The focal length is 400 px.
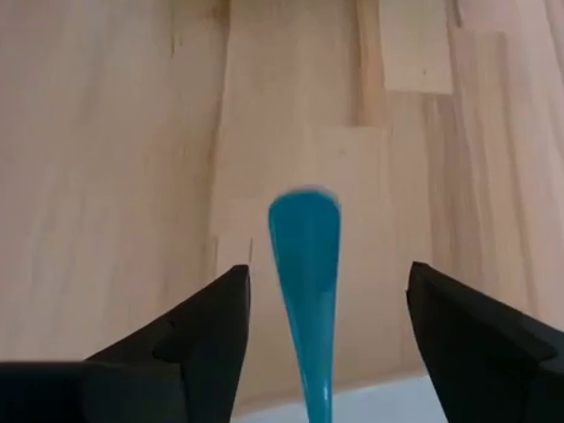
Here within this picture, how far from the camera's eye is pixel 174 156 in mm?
208

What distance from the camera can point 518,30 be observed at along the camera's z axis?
0.25 metres

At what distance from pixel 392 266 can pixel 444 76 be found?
12.2cm

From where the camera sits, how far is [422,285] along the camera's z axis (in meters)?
0.09

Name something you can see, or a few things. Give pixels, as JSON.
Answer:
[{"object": "blue handle", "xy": [308, 270]}]

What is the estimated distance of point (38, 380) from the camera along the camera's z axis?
0.04 metres

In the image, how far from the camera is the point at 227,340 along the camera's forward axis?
3.17 inches

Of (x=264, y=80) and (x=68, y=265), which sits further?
(x=264, y=80)

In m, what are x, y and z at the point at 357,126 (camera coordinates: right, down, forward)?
(0.042, -0.047, 0.219)

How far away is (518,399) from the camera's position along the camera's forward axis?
0.06 meters

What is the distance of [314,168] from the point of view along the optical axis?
8.23 inches

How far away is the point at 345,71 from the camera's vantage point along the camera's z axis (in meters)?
0.23

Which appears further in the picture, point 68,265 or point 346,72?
point 346,72

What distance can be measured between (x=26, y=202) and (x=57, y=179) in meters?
0.02

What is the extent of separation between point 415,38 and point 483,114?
0.06 meters

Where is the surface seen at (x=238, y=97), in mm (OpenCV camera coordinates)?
(-24, -63, 221)

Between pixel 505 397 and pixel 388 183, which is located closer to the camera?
pixel 505 397

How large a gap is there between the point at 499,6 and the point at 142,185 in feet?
0.82
